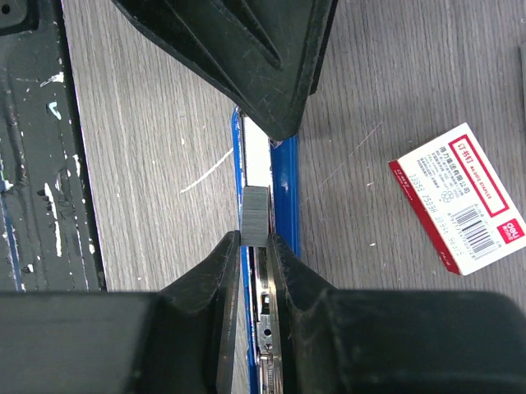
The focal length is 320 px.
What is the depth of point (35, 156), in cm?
21.4
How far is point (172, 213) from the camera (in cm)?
20.3
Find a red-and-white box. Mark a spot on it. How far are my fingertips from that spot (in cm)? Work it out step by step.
Where the fingertips would meet: at (253, 239), depth: about 14.9 cm
Red-and-white box: at (472, 221), depth: about 15.9 cm
Forward = object depth - fingertip depth = 15.9 - 14.9 = 1.0 cm
Right of the fingertips: about 10.8 cm
Down from the fingertips: about -0.8 cm
Distance = sqrt(forward^2 + right^2 + down^2) = sqrt(1.0^2 + 10.8^2 + (-0.8)^2) = 10.9 cm
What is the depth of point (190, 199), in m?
0.20
